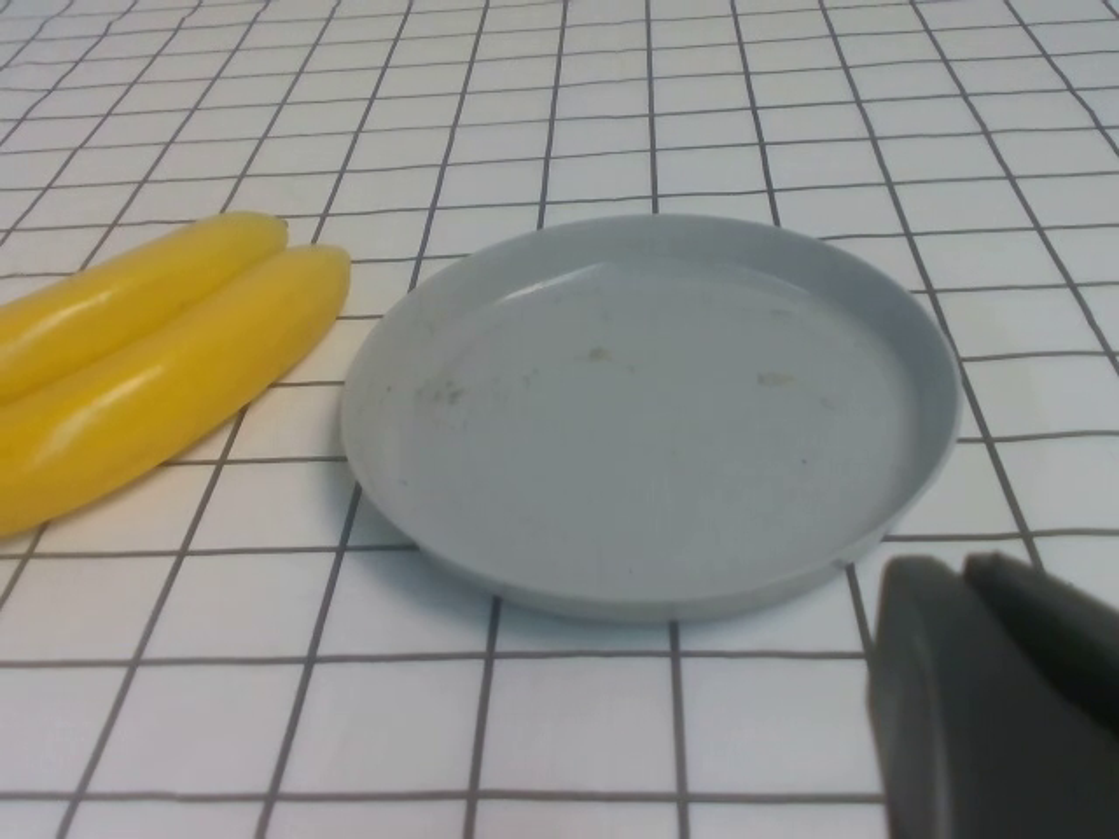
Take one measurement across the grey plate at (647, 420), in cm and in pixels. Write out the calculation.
True size ≈ 18.8 cm
Opposite edges: (341, 418), (957, 418)
Size in pixels = 957 - 341 = 616 px
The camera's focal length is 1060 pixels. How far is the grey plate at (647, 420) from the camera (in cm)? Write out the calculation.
Depth = focal length × true size / size in pixels = 1060 × 18.8 / 616 = 32.4 cm
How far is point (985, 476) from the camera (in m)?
0.319
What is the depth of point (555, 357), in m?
0.378
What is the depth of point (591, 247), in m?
0.415
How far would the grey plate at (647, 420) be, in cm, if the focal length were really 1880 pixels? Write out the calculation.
Depth = focal length × true size / size in pixels = 1880 × 18.8 / 616 = 57.4 cm
